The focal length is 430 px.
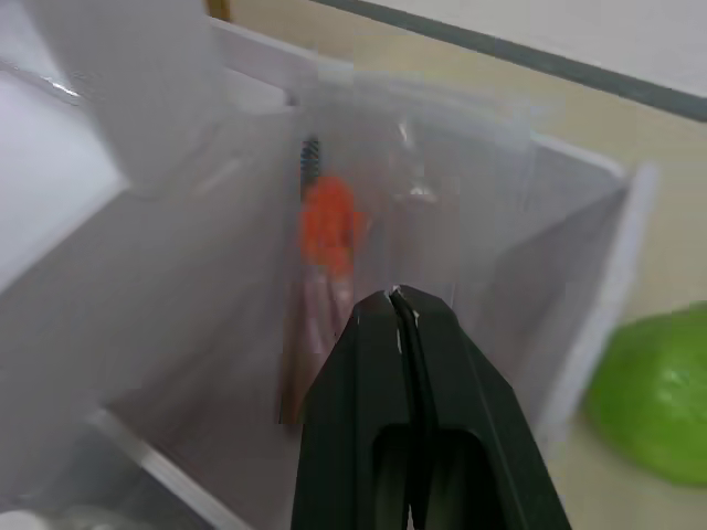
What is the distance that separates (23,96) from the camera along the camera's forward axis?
0.136m

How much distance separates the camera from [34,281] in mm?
101

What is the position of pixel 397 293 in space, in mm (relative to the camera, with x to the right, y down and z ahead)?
(8, 6, 87)

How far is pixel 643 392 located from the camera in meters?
0.156

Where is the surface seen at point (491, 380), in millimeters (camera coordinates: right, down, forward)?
(21, 18, 66)

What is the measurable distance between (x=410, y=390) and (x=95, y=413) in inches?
4.44

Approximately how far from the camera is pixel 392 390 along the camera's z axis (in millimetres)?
61

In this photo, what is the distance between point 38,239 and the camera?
0.339 ft

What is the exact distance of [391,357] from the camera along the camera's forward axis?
6.6 centimetres

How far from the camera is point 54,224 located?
10.6cm

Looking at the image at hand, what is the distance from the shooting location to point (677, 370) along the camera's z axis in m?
0.150

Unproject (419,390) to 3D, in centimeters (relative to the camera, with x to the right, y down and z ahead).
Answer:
(0.9, 1.9, 6.5)

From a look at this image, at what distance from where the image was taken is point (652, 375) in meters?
0.154
